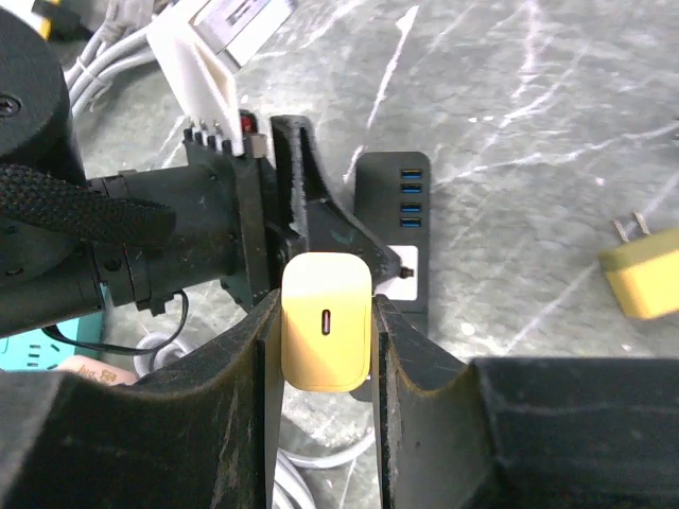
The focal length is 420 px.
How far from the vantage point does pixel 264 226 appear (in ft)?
0.648

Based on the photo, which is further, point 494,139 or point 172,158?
point 172,158

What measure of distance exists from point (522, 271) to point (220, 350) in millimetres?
234

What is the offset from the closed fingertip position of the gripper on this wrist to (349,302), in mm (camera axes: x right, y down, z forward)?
(4, -1, -23)

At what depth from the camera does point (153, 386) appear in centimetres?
6.8

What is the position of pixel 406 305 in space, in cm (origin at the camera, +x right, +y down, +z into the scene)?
(3.6, 3.3, 25.7)

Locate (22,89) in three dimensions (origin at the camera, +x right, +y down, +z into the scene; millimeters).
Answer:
(-82, -41, 105)

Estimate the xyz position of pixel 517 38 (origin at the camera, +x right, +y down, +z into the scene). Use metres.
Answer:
(0.120, -0.151, 0.293)

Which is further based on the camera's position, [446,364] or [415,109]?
[415,109]

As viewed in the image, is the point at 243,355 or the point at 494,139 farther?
the point at 494,139

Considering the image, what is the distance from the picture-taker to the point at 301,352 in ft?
0.417

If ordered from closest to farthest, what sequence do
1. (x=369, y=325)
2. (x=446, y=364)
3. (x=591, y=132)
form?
1. (x=446, y=364)
2. (x=369, y=325)
3. (x=591, y=132)

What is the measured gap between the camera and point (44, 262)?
139mm

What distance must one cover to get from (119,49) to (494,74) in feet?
0.895

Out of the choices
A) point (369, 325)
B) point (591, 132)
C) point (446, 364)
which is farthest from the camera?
point (591, 132)

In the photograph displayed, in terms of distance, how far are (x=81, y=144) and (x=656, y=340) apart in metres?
0.450

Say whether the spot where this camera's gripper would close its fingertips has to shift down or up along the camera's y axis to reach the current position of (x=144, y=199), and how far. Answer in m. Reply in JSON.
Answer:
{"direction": "up", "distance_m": 0.038}

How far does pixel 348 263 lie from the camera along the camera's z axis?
127 mm

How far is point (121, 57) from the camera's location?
1.024 feet

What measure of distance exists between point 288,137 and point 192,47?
47 millimetres

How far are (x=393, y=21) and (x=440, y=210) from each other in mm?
148

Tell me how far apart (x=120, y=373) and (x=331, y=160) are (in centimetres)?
20.4

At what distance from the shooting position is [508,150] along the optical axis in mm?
286

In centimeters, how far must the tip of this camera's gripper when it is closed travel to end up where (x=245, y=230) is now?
5.5

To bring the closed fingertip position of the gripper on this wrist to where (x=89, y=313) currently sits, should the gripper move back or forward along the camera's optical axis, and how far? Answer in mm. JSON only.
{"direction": "forward", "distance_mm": 22}

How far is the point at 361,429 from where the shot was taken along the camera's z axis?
0.931ft

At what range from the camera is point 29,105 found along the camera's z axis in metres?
0.105
